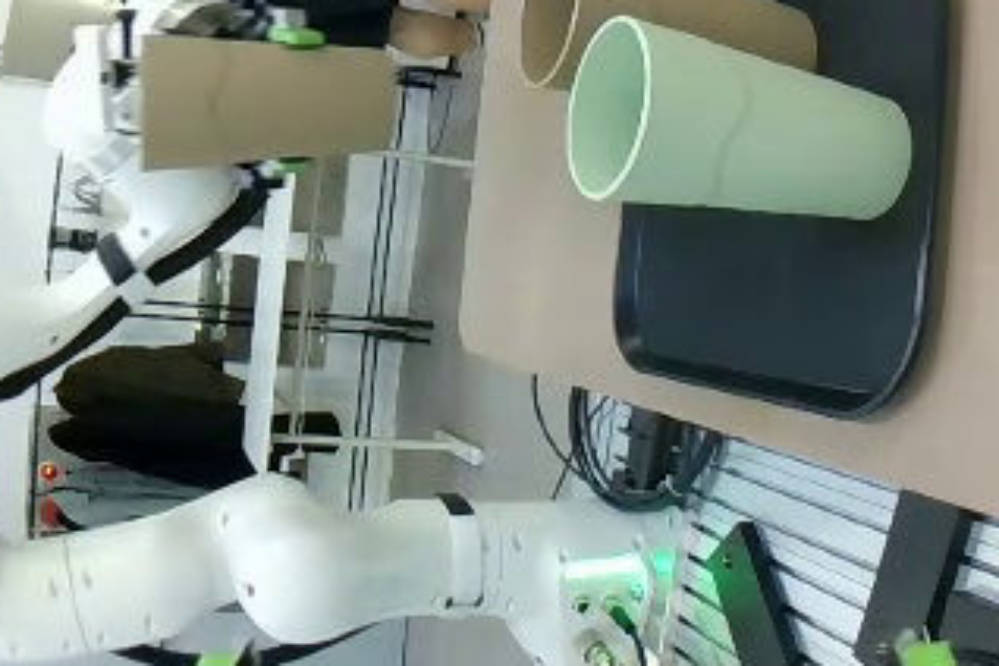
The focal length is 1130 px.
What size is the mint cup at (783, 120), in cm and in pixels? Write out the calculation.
Physical span ≈ 17.3 cm
Edge pixels: (569, 105), (908, 129)
Span in the image = √((908 - 569)² + (129 - 105)²) = 340 px
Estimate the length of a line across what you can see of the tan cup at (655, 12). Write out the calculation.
Physical span ≈ 16.3 cm
Edge pixels: (523, 12), (802, 12)
Span in the image = 802 - 523 = 279 px
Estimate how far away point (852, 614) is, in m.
0.788
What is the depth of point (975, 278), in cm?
49.6
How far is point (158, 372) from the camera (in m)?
4.071
